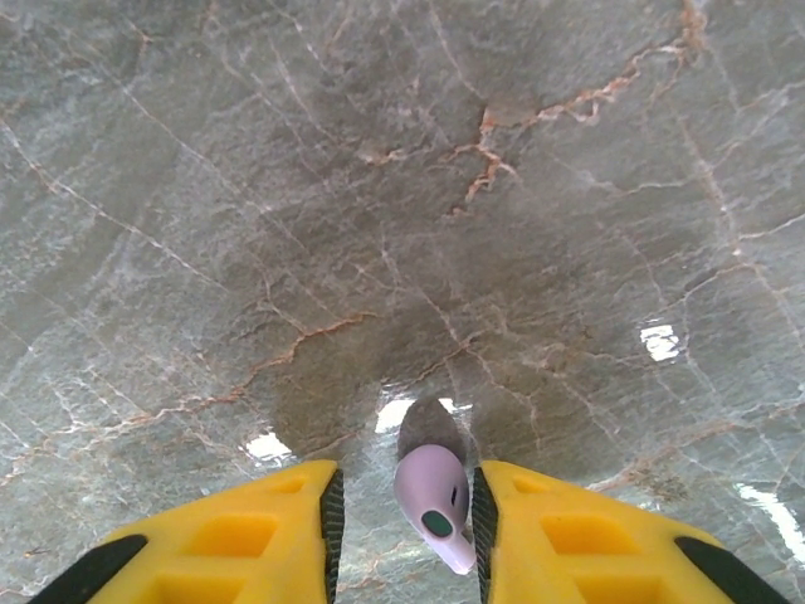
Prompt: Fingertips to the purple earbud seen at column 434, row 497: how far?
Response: Around 0.9 centimetres

